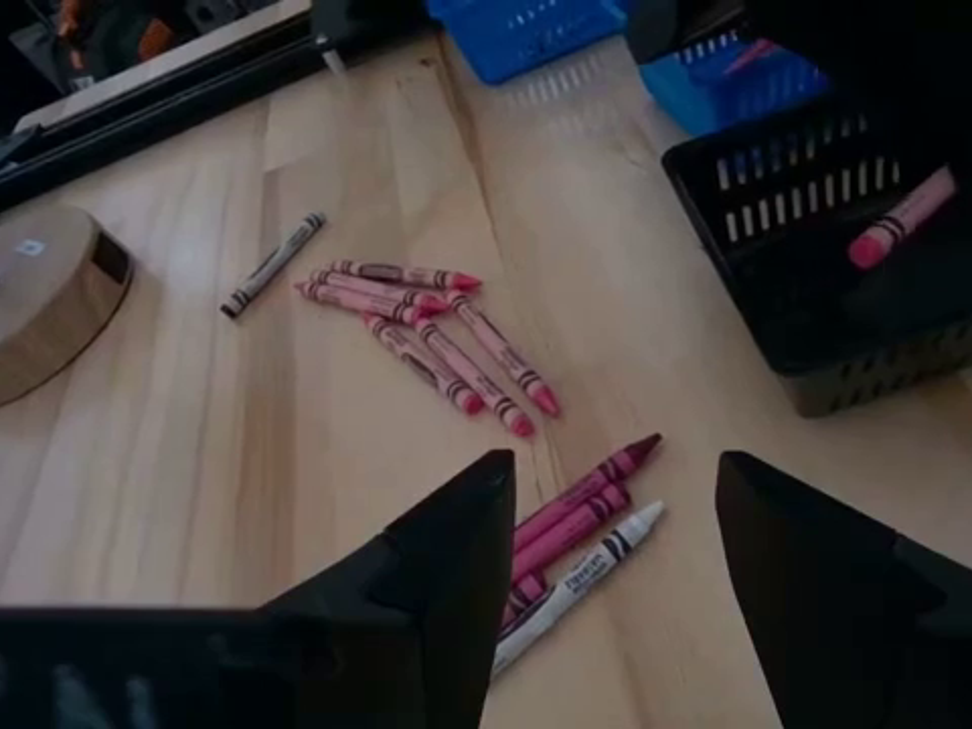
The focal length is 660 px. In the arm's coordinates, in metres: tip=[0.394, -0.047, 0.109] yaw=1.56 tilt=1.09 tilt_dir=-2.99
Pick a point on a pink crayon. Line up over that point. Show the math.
Pink crayon: at (440, 343)
Spot straight below the gripper: (712, 676)
Offset right in the picture ≈ -0.095 m
Offset up in the picture ≈ 0.141 m
Picture right, in the arm's axes = (cos(yaw), sin(yaw)) = (cos(1.56), sin(1.56)) = (0.011, 1.000)
Picture up, in the arm's axes = (-sin(yaw), cos(yaw)) = (-1.000, 0.011)
Move = offset right · picture right + offset up · picture up = -0.095 · (0.011, 1.000) + 0.141 · (-1.000, 0.011) = (-0.142, -0.093) m
Target = tip + move = (0.394, -0.047) + (-0.142, -0.093) = (0.252, -0.140) m
Length of the move = √((-0.142)² + (-0.093)²) = 0.170 m
Lined up already (within 0.02 m)? 0.170 ≥ 0.02, so no
